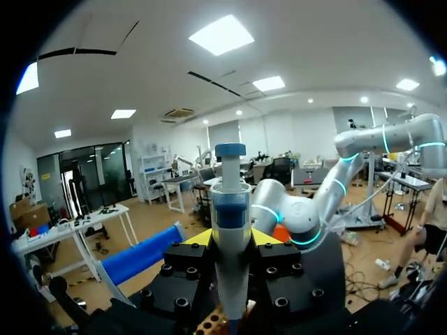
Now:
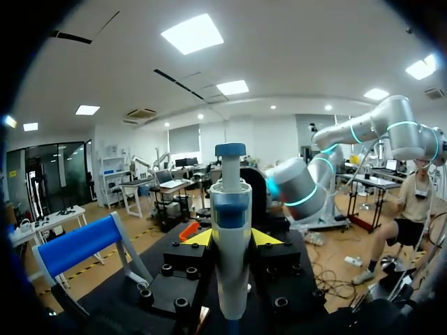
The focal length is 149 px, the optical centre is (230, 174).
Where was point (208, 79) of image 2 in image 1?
[243, 77]
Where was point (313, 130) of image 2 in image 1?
[352, 126]
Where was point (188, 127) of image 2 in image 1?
[227, 123]
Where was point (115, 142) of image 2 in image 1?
[154, 141]
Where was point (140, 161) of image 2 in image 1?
[182, 160]
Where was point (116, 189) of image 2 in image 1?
[157, 186]
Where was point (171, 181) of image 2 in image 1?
[215, 178]
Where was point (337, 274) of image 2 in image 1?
[366, 276]
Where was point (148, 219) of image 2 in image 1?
[190, 214]
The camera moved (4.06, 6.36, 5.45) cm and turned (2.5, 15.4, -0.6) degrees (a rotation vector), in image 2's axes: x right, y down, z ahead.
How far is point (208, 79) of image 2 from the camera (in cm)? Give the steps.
In image 1: (243, 77)
Lens distortion: too large to triangulate
Depth ≈ 235.4 cm
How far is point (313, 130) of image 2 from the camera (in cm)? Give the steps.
In image 1: (352, 126)
Lens distortion: too large to triangulate
Depth ≈ 191.3 cm
